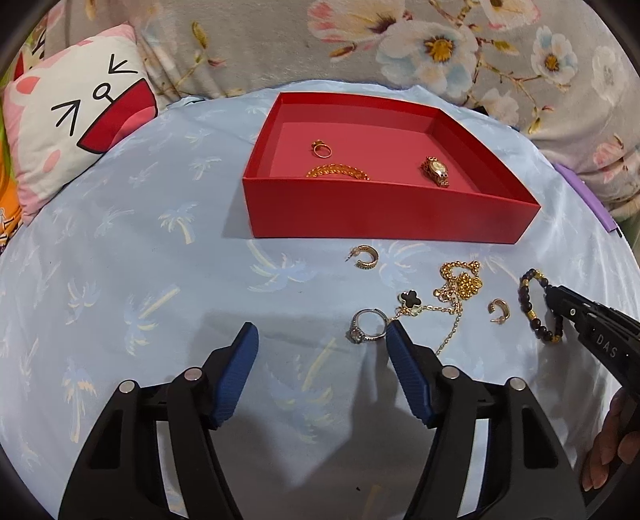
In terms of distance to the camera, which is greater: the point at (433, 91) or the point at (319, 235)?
the point at (433, 91)
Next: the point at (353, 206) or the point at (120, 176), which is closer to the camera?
the point at (353, 206)
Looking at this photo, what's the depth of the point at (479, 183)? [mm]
about 235 millimeters
